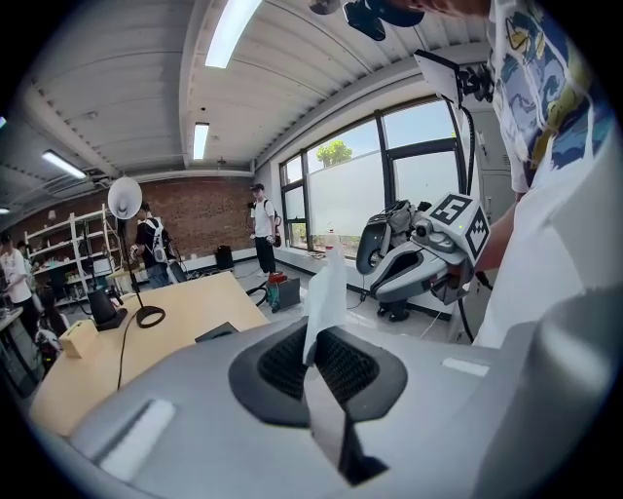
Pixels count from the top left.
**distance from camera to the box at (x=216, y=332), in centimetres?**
33.7

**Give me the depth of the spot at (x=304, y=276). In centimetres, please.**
288.7

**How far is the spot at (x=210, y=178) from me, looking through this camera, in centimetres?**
336.0

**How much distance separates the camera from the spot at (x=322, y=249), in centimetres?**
297.0

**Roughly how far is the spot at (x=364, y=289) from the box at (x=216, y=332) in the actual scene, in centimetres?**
195.4

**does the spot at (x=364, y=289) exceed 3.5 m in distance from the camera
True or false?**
false

